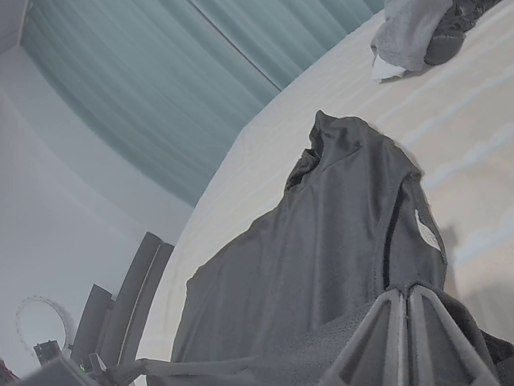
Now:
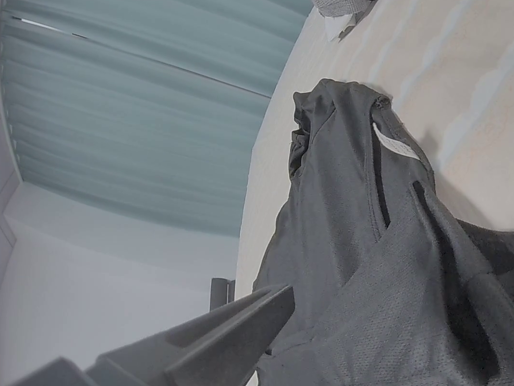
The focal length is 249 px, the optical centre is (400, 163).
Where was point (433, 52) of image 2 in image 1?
[478, 154]
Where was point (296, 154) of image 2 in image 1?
[299, 171]
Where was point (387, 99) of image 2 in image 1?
[419, 174]
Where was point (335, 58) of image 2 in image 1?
[371, 98]
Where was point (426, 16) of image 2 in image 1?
[480, 115]
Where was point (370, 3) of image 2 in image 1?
[425, 66]
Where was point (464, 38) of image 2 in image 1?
[511, 158]
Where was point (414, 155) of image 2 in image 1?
[437, 246]
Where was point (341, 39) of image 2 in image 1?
[383, 82]
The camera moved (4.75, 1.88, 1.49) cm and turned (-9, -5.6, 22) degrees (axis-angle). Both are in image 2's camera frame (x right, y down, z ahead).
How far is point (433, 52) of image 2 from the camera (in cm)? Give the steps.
In image 1: (478, 154)
Lens distortion: too large to triangulate
Estimated depth ≈ 18.3 cm
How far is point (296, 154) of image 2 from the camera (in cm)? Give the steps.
In image 1: (299, 171)
Lens distortion: too large to triangulate
Estimated depth ≈ 36.9 cm
